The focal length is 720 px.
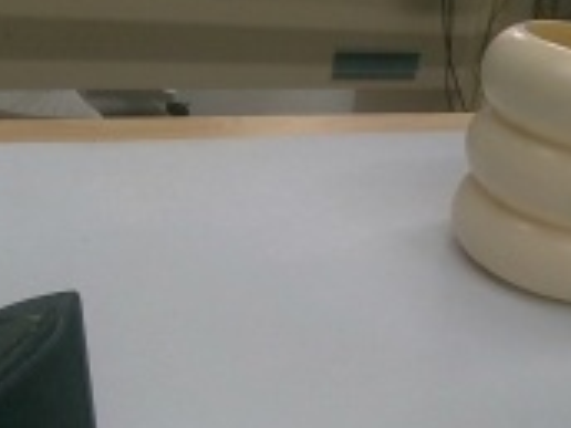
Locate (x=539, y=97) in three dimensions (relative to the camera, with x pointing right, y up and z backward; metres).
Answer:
(0.095, 0.043, -0.267)

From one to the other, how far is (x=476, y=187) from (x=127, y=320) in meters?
0.16

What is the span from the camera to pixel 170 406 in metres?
0.22

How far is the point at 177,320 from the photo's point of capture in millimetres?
257

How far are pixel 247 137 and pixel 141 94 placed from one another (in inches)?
43.09

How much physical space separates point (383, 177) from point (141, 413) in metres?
0.22

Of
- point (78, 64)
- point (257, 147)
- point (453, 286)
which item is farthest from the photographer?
point (78, 64)

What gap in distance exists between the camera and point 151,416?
212mm

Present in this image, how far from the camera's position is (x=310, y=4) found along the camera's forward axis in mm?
1505

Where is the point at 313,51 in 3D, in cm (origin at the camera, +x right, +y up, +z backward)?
(6.4, 34.0, -155.6)

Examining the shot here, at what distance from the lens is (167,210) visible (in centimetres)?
33.5

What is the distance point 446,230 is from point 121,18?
46.34 inches

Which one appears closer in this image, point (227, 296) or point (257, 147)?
point (227, 296)

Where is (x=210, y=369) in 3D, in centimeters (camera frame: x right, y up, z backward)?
(-2.4, -5.1, -23.3)

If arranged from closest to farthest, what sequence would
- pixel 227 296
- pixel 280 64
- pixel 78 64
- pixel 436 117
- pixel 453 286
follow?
pixel 227 296
pixel 453 286
pixel 436 117
pixel 78 64
pixel 280 64

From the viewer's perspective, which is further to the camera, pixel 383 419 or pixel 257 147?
pixel 257 147

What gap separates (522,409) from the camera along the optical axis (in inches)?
8.93

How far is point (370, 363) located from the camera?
0.798ft

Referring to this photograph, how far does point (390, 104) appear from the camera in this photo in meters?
1.69

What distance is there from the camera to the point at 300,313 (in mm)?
268

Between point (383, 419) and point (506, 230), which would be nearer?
point (383, 419)

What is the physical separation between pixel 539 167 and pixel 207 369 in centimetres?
14.6

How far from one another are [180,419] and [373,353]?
0.07 meters
